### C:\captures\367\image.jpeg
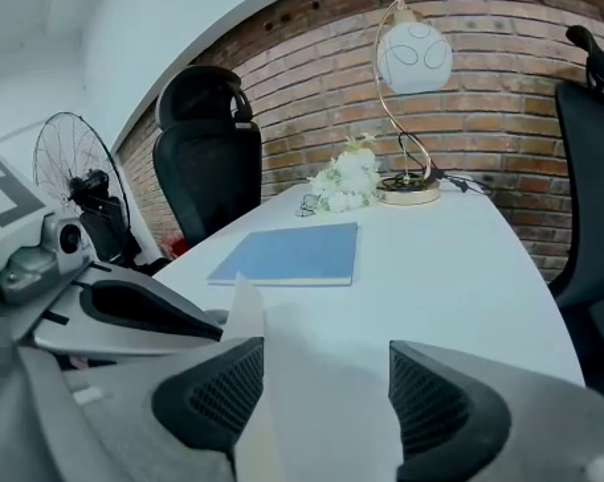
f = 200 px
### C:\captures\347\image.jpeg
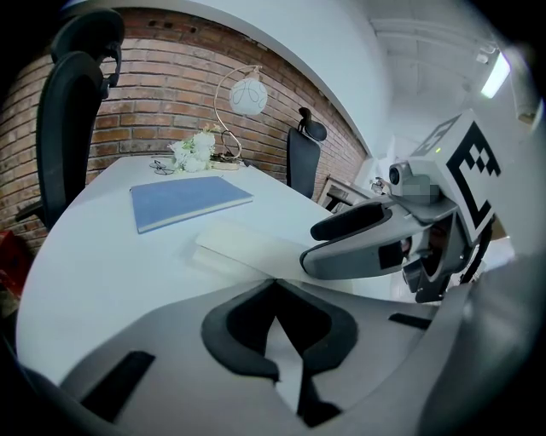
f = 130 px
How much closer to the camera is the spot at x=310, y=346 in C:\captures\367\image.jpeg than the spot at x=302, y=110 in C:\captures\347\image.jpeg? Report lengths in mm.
496
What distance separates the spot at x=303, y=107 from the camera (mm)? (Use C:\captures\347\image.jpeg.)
646
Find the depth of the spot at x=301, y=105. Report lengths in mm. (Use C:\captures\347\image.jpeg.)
762
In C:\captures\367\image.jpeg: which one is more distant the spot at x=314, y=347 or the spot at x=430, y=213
spot at x=430, y=213
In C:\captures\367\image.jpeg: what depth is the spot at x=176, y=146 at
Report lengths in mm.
357
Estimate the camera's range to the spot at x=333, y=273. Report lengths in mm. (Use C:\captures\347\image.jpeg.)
92
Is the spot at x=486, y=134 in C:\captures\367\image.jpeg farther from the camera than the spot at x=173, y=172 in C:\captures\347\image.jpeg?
yes
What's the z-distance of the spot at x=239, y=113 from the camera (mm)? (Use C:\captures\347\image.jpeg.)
584
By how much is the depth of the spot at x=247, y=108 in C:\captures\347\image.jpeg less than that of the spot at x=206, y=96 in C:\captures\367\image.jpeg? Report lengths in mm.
101
